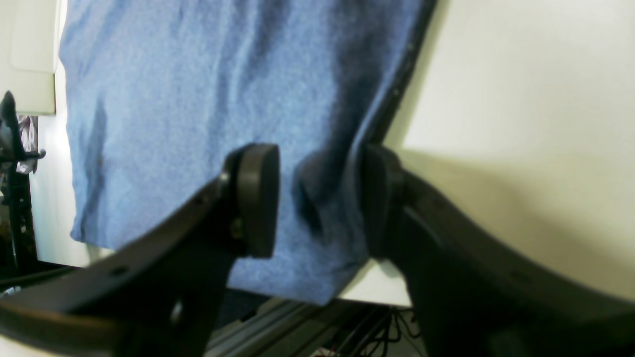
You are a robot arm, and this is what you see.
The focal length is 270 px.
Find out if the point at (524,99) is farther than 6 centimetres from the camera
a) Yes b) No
a)
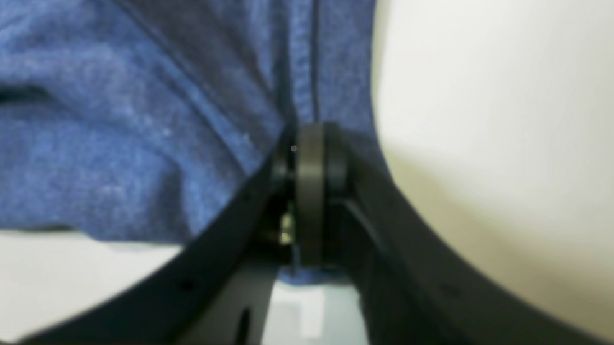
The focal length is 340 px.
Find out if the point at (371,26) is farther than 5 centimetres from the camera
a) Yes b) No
a)
